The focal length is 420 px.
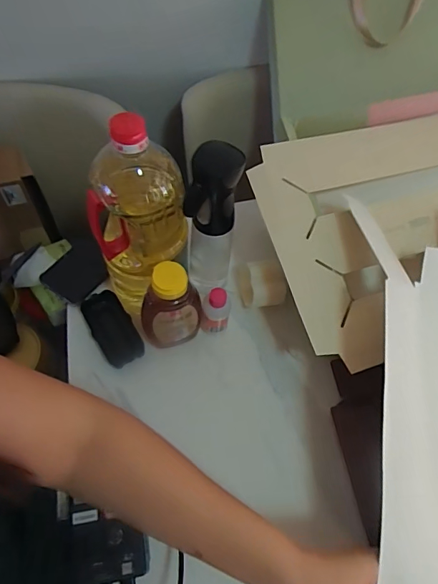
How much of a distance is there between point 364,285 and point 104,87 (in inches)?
22.51

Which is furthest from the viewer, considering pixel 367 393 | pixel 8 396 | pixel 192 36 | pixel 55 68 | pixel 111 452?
pixel 55 68

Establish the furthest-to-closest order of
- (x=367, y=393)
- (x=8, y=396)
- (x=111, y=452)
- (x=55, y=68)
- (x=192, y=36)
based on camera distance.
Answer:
(x=55, y=68)
(x=192, y=36)
(x=367, y=393)
(x=111, y=452)
(x=8, y=396)

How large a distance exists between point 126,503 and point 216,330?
269 millimetres

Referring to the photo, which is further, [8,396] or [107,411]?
[107,411]

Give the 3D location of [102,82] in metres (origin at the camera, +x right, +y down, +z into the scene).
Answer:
(-0.203, -0.366, 0.738)

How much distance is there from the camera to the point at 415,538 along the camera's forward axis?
0.469 m

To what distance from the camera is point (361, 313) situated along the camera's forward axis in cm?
53.1

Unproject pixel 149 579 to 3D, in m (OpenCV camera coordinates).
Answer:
(-0.075, 0.313, 0.460)

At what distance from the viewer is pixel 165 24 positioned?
1.881 feet

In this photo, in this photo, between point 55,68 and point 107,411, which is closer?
point 107,411

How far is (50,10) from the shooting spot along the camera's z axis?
558 millimetres

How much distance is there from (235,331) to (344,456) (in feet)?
0.709

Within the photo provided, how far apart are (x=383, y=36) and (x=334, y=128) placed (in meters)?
0.227

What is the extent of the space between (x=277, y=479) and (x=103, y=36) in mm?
646

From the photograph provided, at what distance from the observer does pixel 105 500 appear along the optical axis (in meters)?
0.374

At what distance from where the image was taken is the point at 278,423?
21.57 inches

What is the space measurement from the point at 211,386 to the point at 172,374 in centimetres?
5.5

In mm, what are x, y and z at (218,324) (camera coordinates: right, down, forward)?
(0, 44, 570)

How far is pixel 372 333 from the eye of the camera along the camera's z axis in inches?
20.70

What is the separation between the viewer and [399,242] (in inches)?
22.67

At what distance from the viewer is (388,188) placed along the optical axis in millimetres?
609

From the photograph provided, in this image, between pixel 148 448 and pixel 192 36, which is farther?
pixel 192 36
